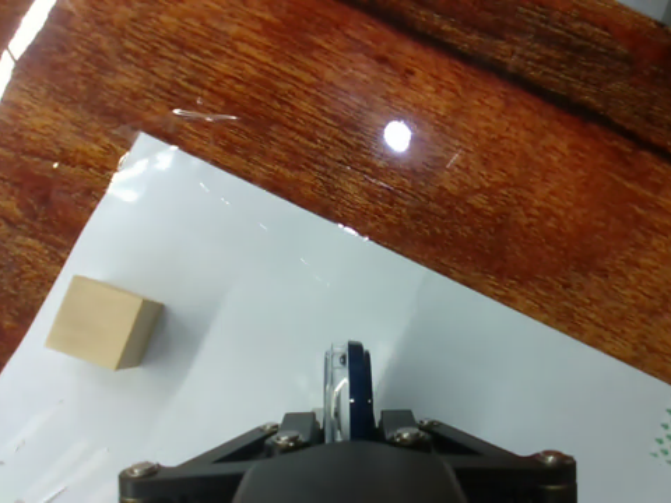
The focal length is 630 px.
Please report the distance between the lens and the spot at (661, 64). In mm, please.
305 millimetres.

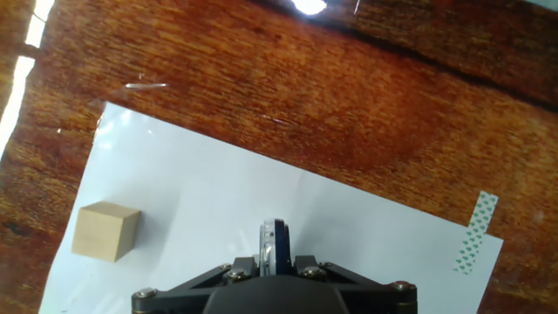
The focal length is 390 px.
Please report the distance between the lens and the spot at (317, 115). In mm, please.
281 millimetres.

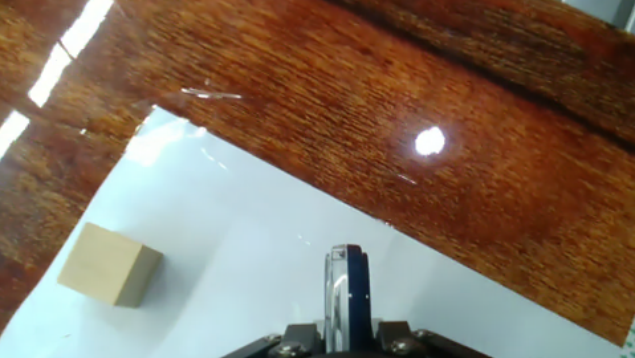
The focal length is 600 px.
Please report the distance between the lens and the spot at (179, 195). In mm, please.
321 millimetres.

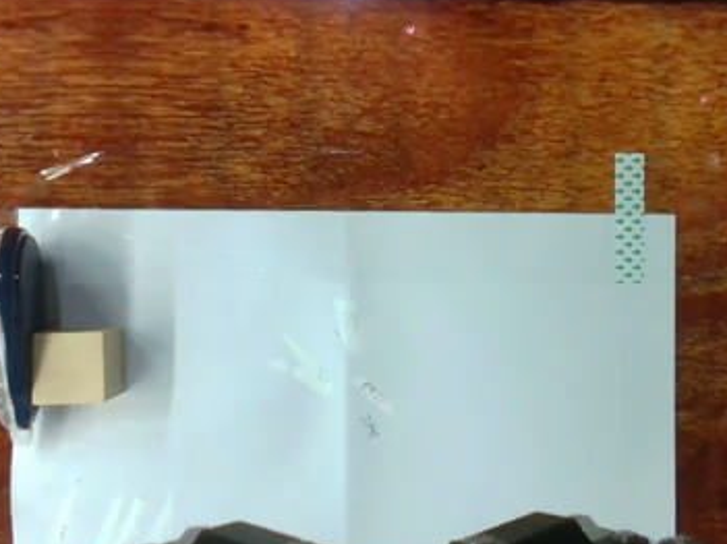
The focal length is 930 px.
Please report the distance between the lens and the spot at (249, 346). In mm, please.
427 millimetres.

